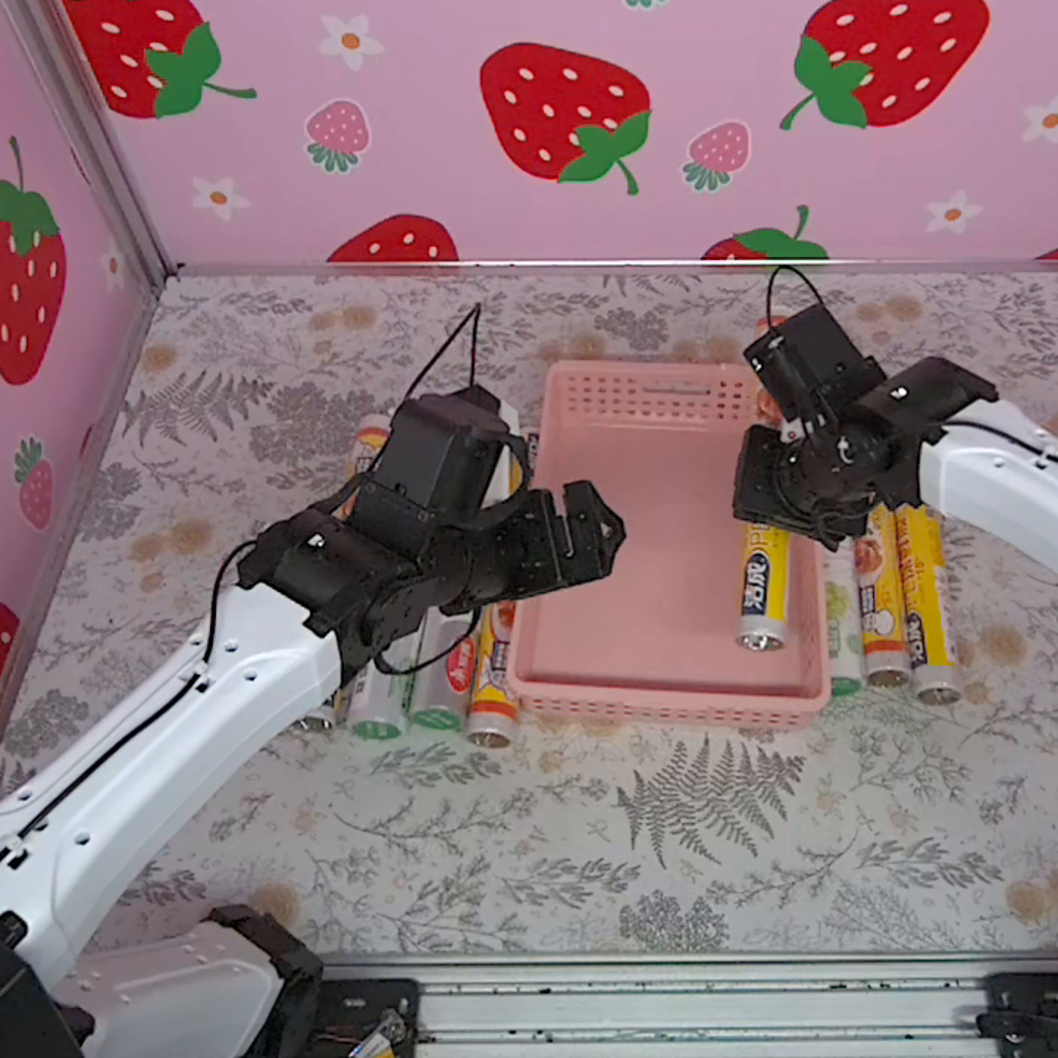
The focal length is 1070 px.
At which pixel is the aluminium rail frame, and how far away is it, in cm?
(503, 1036), 76.7 cm
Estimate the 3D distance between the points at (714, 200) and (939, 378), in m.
0.601
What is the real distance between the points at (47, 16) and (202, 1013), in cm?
84.3
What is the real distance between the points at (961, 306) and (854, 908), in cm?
65.8
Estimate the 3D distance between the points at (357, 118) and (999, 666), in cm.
82.0
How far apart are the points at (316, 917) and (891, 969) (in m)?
0.430
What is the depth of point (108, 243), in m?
1.191
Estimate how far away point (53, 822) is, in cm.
43.7
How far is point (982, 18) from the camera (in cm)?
102.5
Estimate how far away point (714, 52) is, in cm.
106.7
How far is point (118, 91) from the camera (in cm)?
108.8
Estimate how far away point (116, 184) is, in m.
1.142
